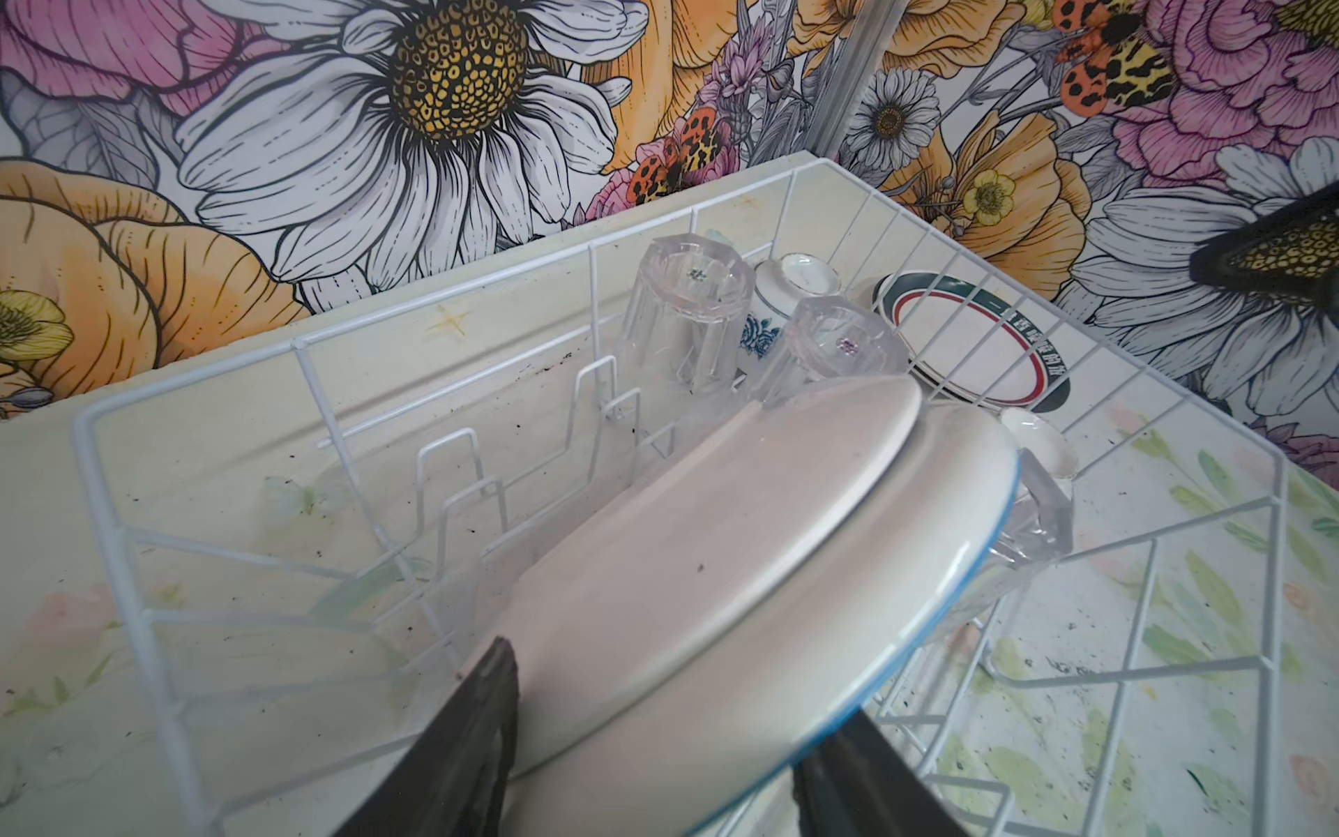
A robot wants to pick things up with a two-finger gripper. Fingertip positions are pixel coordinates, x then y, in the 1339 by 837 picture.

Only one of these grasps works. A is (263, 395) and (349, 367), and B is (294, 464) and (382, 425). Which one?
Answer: B

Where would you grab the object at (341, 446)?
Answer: [[313, 455], [365, 435]]

